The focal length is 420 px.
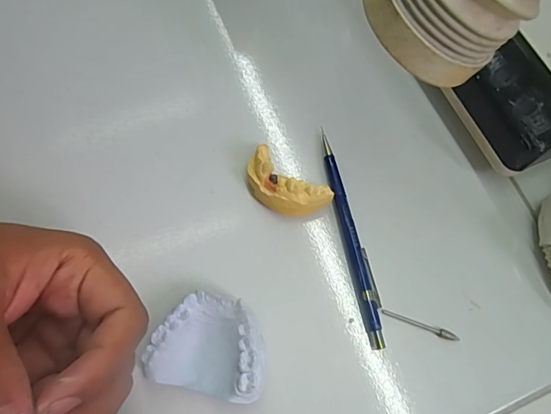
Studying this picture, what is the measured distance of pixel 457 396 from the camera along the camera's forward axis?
22.9 cm

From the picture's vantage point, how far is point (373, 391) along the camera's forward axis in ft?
0.754

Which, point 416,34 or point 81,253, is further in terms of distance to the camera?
point 81,253

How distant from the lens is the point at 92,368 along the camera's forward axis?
14.9 centimetres

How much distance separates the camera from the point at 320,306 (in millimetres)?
245

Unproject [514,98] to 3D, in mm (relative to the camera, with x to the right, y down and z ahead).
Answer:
(134, -61, 226)

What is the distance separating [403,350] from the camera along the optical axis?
0.777 feet

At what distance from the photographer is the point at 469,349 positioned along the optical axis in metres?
0.237

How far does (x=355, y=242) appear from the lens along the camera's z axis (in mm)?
251

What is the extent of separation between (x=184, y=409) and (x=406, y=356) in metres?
0.127

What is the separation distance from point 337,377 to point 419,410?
1.91 inches

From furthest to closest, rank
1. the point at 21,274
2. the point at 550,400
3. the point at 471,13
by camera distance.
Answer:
the point at 550,400, the point at 21,274, the point at 471,13

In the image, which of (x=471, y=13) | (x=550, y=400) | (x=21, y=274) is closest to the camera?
(x=471, y=13)

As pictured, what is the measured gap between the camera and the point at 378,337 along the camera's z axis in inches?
9.11

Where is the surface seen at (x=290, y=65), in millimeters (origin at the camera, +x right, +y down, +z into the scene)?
(15, -143, 422)

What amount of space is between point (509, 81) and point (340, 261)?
14.1cm

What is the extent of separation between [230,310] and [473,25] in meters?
0.177

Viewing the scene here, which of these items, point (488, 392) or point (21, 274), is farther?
point (488, 392)

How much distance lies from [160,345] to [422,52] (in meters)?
0.187

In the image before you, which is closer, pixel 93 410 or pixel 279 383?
pixel 93 410

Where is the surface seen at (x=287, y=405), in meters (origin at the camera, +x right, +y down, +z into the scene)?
(0.007, 0.108, 0.228)

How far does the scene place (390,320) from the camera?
0.241m

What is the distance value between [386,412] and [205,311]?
11.5 cm
